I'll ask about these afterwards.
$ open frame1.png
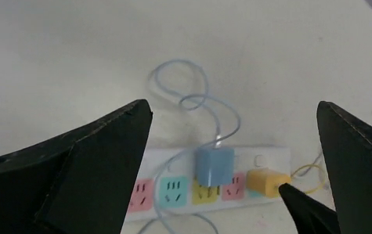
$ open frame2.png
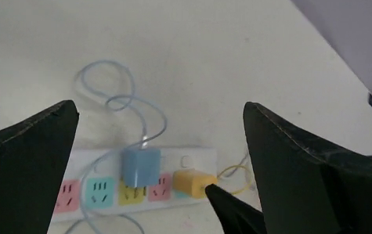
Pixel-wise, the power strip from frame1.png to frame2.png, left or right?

left

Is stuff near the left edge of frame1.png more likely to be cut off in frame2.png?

yes

